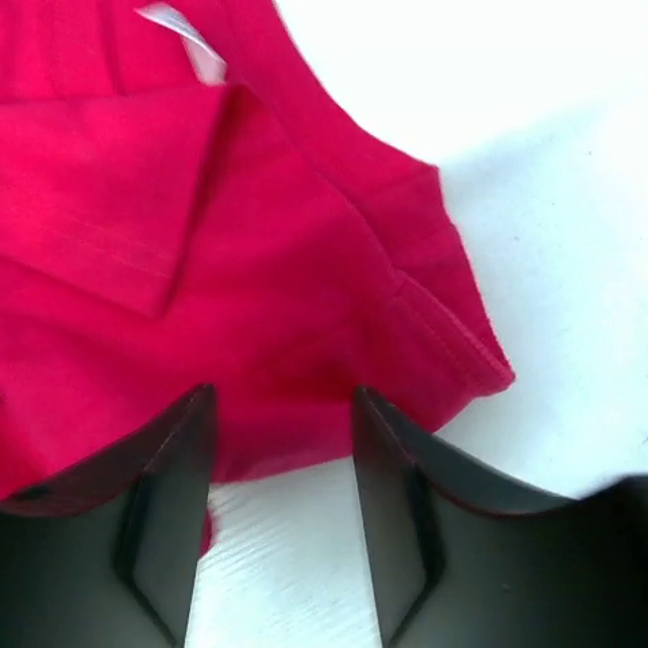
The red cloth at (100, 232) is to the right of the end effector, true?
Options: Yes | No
No
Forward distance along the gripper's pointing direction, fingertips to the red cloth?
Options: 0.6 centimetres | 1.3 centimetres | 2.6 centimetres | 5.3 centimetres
5.3 centimetres
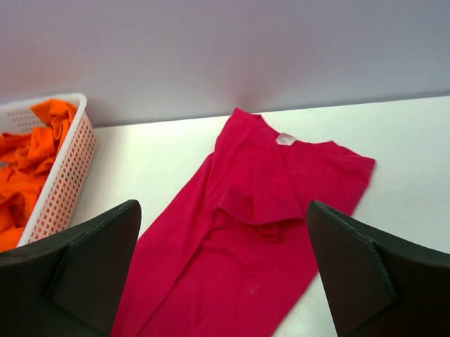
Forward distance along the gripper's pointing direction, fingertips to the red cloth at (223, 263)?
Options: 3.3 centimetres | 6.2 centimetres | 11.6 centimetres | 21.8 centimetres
6.2 centimetres
